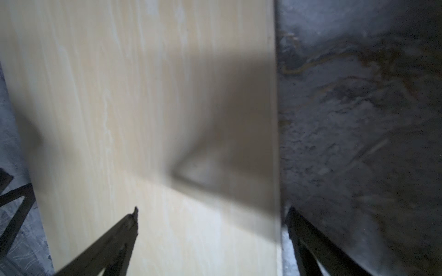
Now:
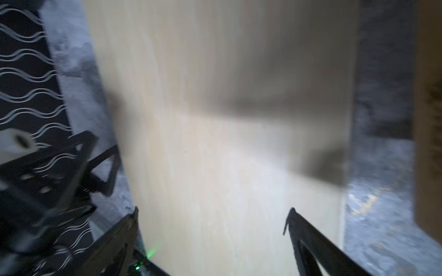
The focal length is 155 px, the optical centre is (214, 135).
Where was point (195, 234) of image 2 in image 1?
out of view
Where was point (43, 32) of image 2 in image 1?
out of view
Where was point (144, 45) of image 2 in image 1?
[98, 60]
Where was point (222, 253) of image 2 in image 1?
out of view
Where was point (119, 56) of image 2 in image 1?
[57, 62]
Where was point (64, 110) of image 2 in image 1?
out of view
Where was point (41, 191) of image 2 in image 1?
out of view
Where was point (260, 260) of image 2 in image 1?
out of view
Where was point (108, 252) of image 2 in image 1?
on the gripper
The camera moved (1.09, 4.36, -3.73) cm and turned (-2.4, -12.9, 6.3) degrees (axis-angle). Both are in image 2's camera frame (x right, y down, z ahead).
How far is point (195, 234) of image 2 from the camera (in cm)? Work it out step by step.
In image 1: out of view, so can't triangulate
Depth ≈ 21.3 cm
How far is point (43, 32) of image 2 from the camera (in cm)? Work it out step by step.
In image 1: out of view, so can't triangulate
Depth ≈ 35.3 cm
